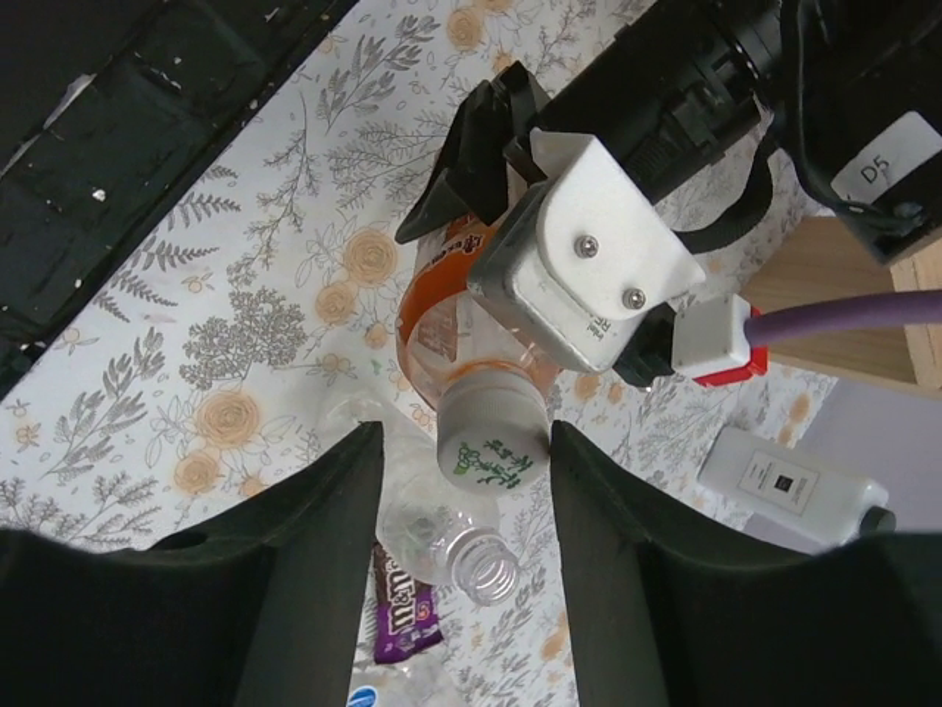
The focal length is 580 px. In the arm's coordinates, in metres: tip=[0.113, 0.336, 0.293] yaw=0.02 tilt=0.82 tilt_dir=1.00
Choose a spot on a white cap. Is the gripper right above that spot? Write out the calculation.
White cap: pixel (492, 413)
Going straight down, the gripper lands at: (466, 434)
Gap right in the image: about 0.005 m
Gap up in the image: about 0.006 m
Image right, in the arm's axes = (cos(yaw), sin(yaw)) = (cos(0.02), sin(0.02)) = (1.000, 0.020)
Image up, in the arm's axes = (-sin(yaw), cos(yaw)) = (-0.020, 1.000)
Move = gap right * image right + gap up * image up = 0.005 * (1.000, 0.020) + 0.006 * (-0.020, 1.000) = (0.005, 0.006) m
Target = tip + move = (0.113, 0.336) + (0.005, 0.006) = (0.118, 0.342) m
Length of the move = sqrt(0.005^2 + 0.006^2) = 0.008 m
Lined up (within 0.02 m)? 0.008 < 0.02, so yes
